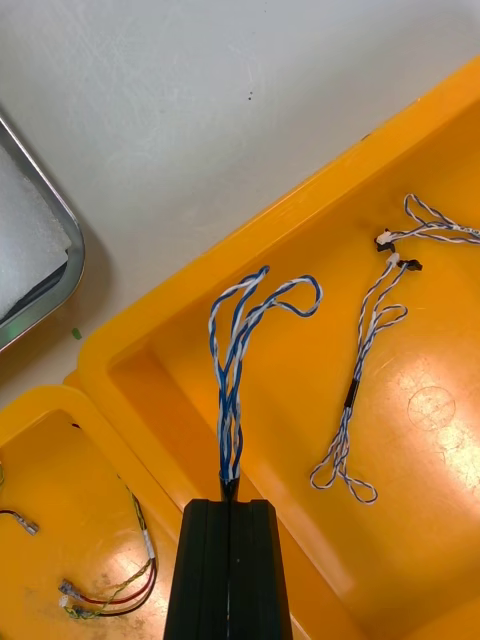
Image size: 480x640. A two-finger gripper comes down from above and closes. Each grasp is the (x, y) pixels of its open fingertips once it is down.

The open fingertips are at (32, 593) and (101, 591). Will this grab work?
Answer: Yes

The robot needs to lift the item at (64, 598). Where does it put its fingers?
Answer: [[43, 600], [95, 592]]

